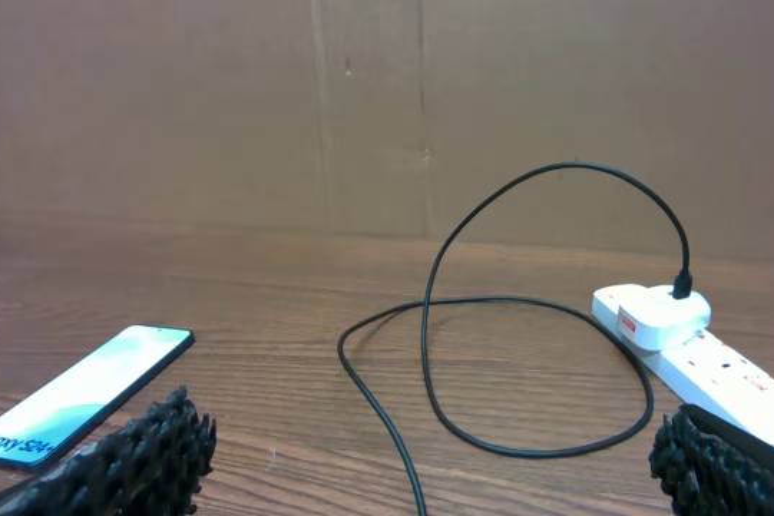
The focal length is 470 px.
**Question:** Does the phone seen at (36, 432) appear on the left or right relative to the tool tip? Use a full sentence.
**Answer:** To bring the tool in line with the phone seen at (36, 432), nudge it left.

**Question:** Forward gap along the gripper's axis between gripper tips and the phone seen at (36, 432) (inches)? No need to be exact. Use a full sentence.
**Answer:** The phone seen at (36, 432) lies ahead of the gripper tips, along the gripper axis, by 7 inches.

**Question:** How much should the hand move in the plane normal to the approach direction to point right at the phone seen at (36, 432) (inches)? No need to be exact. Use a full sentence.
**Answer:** To line the gripper up with the phone seen at (36, 432) in its own frame, it should move 12 inches left and 7 inches down.

